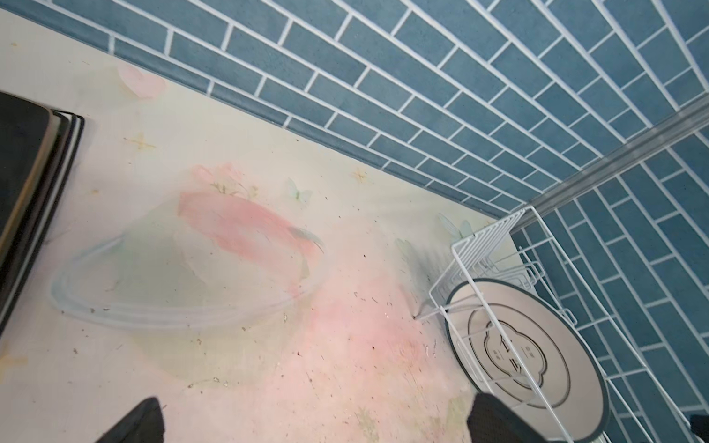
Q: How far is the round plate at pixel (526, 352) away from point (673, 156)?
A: Close to 552 mm.
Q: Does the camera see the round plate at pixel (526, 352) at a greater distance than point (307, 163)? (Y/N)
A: N
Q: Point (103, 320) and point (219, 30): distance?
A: Roughly 339 mm in a straight line.
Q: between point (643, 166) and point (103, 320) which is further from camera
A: Point (643, 166) is further.
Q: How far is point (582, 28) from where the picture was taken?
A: Approximately 487 mm.
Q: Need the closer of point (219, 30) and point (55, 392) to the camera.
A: Point (55, 392) is closer to the camera.
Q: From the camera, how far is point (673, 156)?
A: That's 668 mm.
